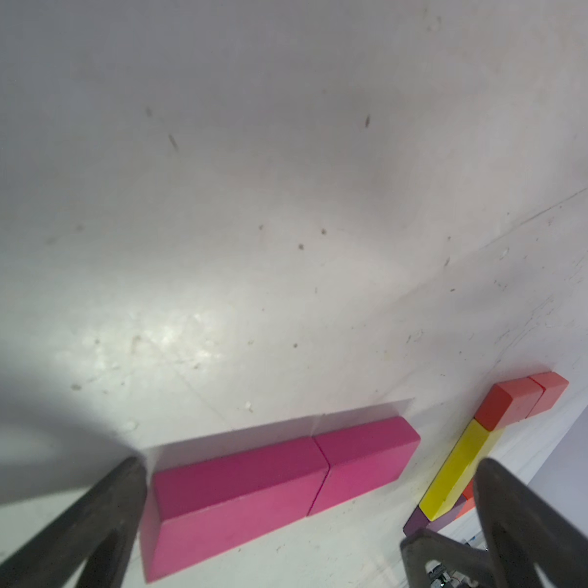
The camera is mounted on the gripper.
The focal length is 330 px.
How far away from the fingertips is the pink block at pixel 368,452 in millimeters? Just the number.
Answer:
55
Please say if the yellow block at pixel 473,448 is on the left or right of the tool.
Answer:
right
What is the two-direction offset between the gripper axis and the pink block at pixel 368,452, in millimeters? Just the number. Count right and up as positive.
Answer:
(24, -35)
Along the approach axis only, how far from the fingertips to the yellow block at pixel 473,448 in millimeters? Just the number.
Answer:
104
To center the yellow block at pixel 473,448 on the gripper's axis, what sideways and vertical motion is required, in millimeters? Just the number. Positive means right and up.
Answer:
(117, -118)
